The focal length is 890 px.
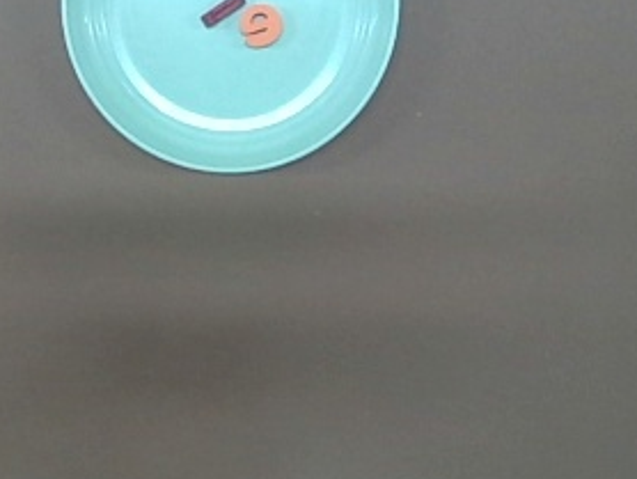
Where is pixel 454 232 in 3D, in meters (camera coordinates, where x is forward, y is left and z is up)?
(0.581, -0.085, 0.005)

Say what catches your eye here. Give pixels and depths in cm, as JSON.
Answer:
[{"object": "green plate", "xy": [152, 81], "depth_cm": 53.0}]

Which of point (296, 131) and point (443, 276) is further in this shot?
point (443, 276)

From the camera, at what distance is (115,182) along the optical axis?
0.551 metres

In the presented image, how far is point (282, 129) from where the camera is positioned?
1.772ft

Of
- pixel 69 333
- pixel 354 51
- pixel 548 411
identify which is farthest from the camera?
pixel 548 411

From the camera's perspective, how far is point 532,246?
1.931 feet

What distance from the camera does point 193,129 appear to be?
53.7 cm

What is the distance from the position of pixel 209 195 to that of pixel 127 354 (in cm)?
11.9

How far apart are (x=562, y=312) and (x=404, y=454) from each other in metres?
0.139

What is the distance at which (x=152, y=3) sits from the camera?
0.519 metres

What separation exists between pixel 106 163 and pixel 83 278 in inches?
3.04

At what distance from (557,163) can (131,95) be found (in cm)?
26.9

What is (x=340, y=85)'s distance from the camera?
536 millimetres

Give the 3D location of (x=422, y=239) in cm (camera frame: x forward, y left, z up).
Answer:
(58.0, -6.4, 0.1)

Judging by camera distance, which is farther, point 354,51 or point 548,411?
point 548,411

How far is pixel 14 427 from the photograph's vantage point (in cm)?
58.5

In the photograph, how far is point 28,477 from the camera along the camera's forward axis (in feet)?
1.953
